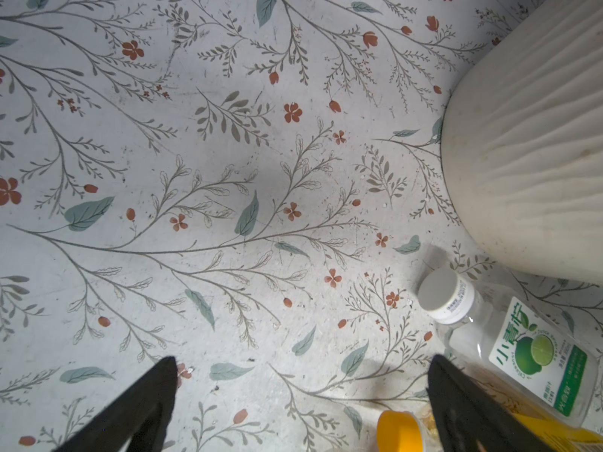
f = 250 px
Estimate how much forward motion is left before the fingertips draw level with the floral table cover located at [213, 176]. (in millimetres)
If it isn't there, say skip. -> 133 mm
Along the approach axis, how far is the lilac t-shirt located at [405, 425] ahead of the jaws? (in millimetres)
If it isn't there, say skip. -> skip
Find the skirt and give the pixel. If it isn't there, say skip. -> skip
